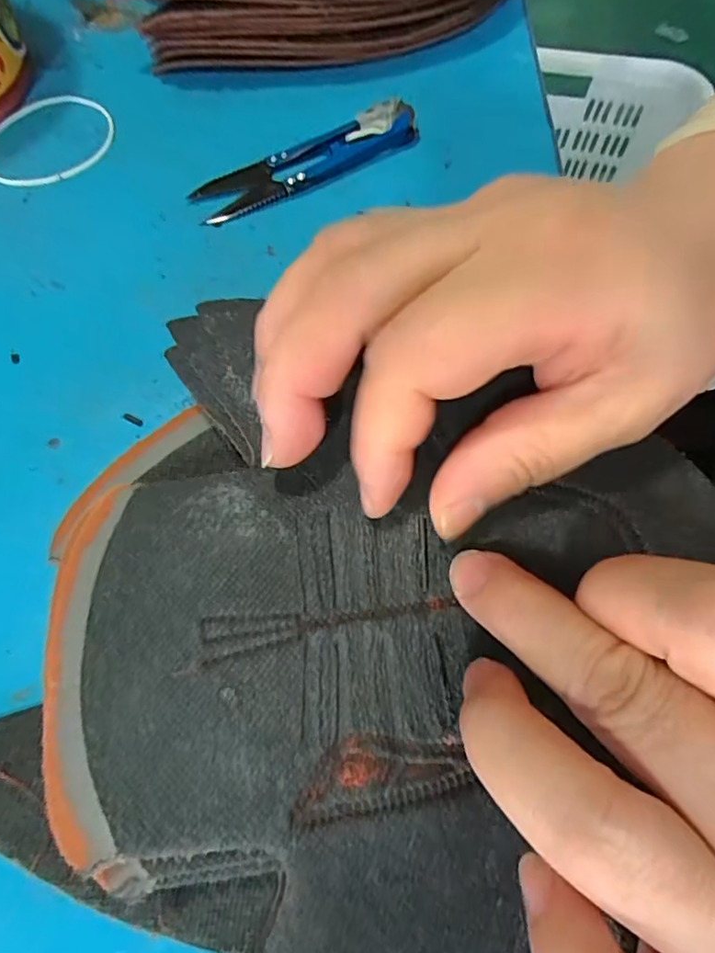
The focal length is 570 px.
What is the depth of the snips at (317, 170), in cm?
24.9
